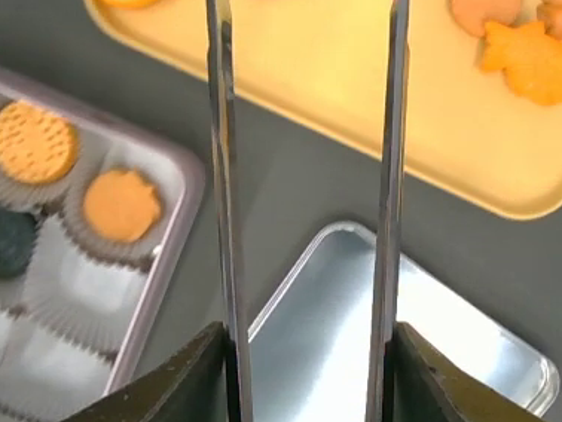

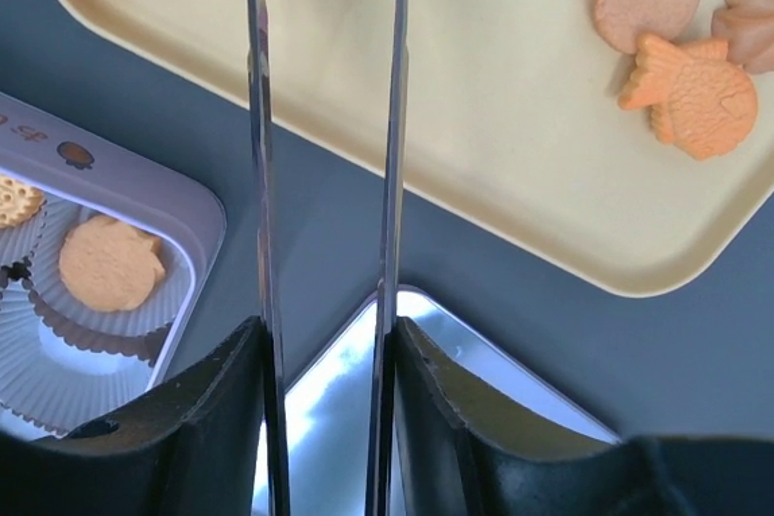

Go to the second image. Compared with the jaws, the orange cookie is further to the right in the image.
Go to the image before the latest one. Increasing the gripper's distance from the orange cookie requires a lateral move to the right.
